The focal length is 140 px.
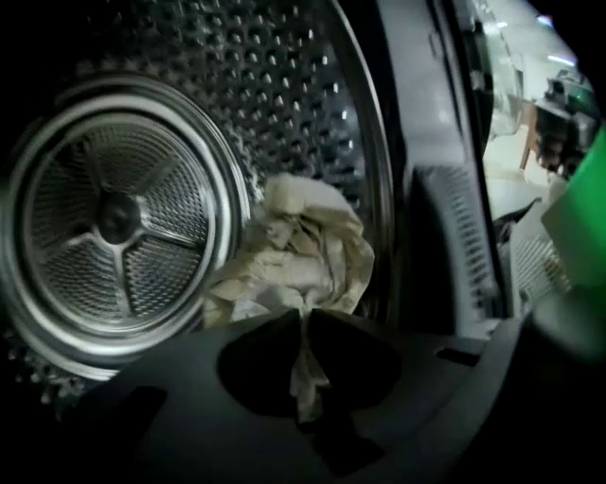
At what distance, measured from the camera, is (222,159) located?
291 millimetres

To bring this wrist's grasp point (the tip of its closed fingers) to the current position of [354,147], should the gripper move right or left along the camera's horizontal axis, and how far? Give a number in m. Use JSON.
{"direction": "right", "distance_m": 0.073}

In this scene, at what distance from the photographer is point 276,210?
187 millimetres

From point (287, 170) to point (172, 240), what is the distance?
0.941 ft

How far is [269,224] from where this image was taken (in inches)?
7.55

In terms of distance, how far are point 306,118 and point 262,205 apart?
0.18 meters

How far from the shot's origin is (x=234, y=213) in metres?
0.33

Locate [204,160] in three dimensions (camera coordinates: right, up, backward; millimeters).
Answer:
(-229, 186, -263)

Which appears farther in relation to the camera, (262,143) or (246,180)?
(246,180)

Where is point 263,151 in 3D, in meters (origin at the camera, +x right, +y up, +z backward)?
(-0.090, 0.201, -0.284)

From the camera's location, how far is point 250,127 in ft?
0.83

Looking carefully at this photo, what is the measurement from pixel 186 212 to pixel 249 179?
174 millimetres

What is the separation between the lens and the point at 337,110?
0.17m

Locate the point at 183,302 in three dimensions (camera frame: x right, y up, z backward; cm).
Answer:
(-26.5, -13.7, -24.4)

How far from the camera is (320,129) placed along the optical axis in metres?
0.21

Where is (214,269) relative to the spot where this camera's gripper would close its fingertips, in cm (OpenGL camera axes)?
(-21.8, -1.5, -19.2)

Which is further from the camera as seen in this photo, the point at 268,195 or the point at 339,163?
the point at 339,163

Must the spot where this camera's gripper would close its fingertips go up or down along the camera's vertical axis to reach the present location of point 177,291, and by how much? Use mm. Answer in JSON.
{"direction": "down", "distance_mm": 57}

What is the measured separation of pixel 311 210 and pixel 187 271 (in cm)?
30.2

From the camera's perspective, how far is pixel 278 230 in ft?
0.62

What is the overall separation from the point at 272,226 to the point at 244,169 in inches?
9.54

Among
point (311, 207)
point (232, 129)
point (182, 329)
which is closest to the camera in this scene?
point (311, 207)

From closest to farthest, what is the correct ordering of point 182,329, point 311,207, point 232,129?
point 311,207 < point 182,329 < point 232,129

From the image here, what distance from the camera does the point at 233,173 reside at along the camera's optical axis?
1.042 feet

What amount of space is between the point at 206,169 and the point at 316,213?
289 millimetres

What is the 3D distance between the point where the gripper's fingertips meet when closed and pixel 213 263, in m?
0.30

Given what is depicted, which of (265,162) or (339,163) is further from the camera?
(265,162)
